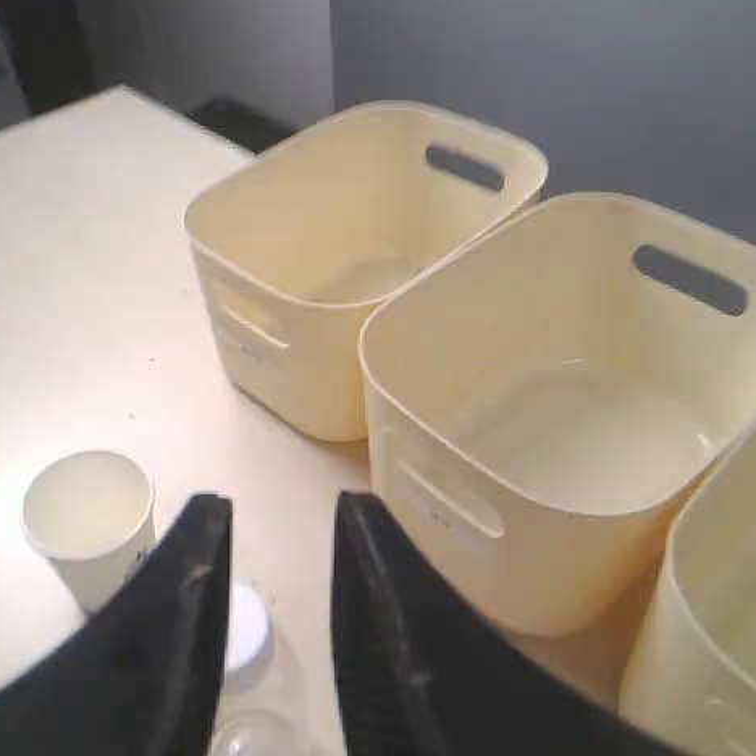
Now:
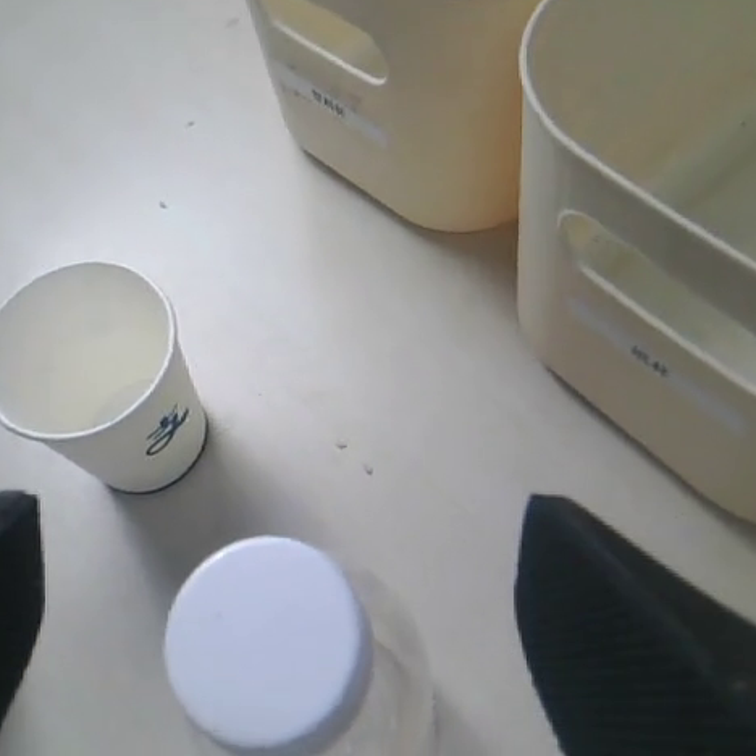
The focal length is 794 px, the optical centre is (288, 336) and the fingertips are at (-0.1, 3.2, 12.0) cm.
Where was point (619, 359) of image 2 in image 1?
[425, 520]
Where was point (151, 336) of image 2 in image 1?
[134, 500]
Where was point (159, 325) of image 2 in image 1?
[141, 493]
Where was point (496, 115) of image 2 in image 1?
[352, 372]
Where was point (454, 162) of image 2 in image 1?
[330, 396]
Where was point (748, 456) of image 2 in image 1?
[495, 579]
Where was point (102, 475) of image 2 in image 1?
[82, 599]
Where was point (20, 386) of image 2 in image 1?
[47, 525]
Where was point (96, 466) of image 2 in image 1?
[82, 590]
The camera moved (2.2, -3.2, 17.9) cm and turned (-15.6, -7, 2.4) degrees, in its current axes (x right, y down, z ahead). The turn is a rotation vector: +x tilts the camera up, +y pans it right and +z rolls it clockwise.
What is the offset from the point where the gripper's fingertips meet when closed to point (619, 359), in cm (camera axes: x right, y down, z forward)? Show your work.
Same point in image 1: (425, 520)
Lens distortion: small
Without the rotation = (425, 520) rotated by (15.6, 7, -2.4) degrees = (527, 295)
Shift in x = 527 − 619 = -92 px
Pixels from centre = 527 − 288 = 239 px
Depth = (focal length × move right − pixels from centre × move ahead) ÷ shift = (794 × 2.2 − 239 × 17.9) ÷ (-92) = (1746.8 − 4278.1) ÷ (-92) = -2531.3 ÷ (-92) = 27.5 cm
Right of the camera = (x − centre x) × depth ÷ focal length = (619 − 288) × 27.5 ÷ 794 = 11.5 cm
Down from the camera = (y − centre y) × depth ÷ focal length = (359 − 336) × 27.5 ÷ 794 = 0.8 cm
From the fingertips = (right, down, depth) − fingertips = (11.5, 0.8, 27.5) − (-0.1, 3.2, 12.0) = (11.6, -2.4, 15.5) cm
Would the fingertips close on that exact spot? no
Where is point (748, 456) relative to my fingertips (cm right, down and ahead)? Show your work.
Same point in image 1: (495, 579)
Lens distortion: small
Without the rotation = (495, 579) rotated by (15.6, 7, -2.4) degrees = (597, 350)
Shift in x = 597 − 748 = -151 px
Pixels from centre = 597 − 288 = 309 px
Depth = (focal length × move right − pixels from centre × move ahead) ÷ shift = (794 × 2.2 − 309 × 17.9) ÷ (-151) = (1746.8 − 5531.1) ÷ (-151) = -3784.3 ÷ (-151) = 25.1 cm
Right of the camera ≈ 14.4 cm
Down from the camera ≈ 3.7 cm
From the fingertips = (right, down, depth) − fingertips = (14.4, 3.7, 25.1) − (-0.1, 3.2, 12.0) = (14.5, 0.5, 13.1) cm
Would the fingertips close on that exact spot? no
